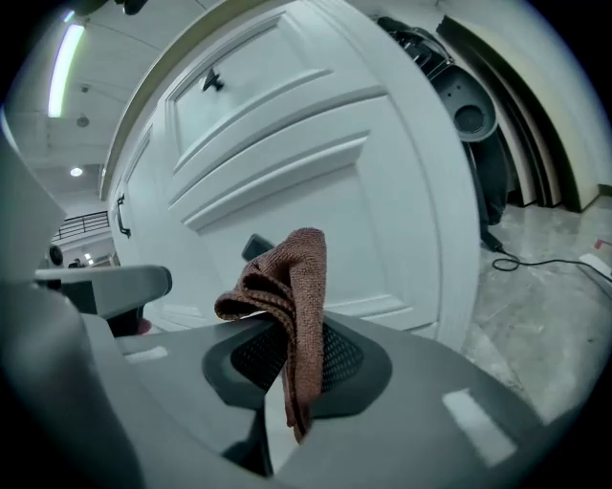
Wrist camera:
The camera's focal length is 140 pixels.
Looking through the camera, the spot at (428, 323) is about 11.5 cm away.
Given the spot at (405, 130) and the spot at (196, 287), the farther one from the lens is the spot at (196, 287).
Along the camera's viewing axis, the spot at (386, 156) is 9.2 cm out.
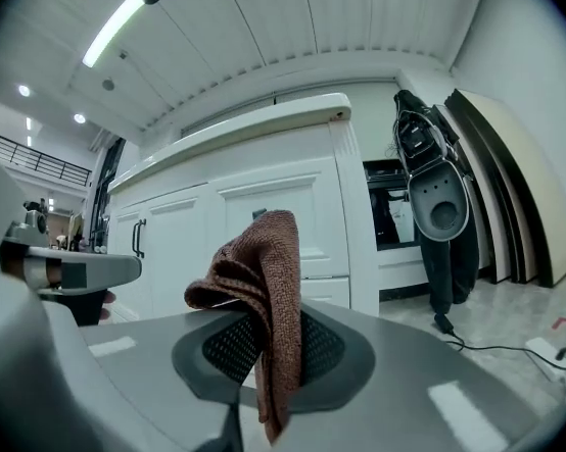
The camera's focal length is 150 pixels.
Looking through the camera, the spot at (201, 143) is about 33.6 cm away.
Given the spot at (269, 133) and the spot at (422, 205), the farther one from the lens is the spot at (422, 205).
Along the camera's viewing axis, the spot at (407, 317) is 77.5 cm out.
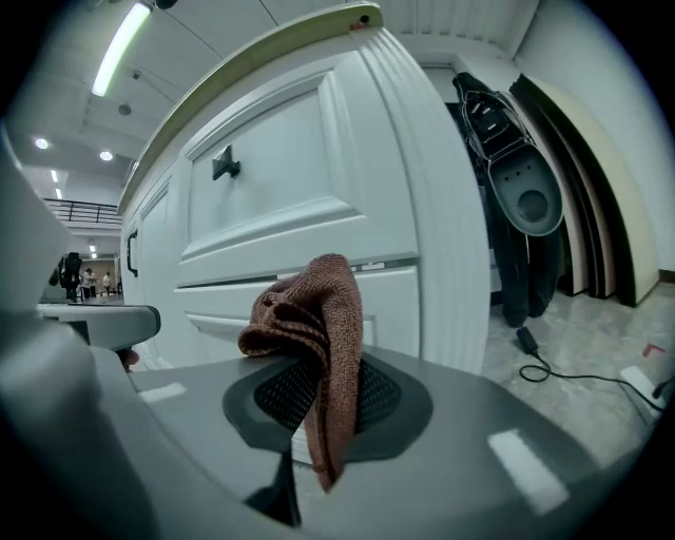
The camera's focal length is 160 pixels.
Looking through the camera, the spot at (194, 285) is about 15.0 cm away.
Along the camera's viewing axis, the spot at (369, 127) is 9.4 cm out.
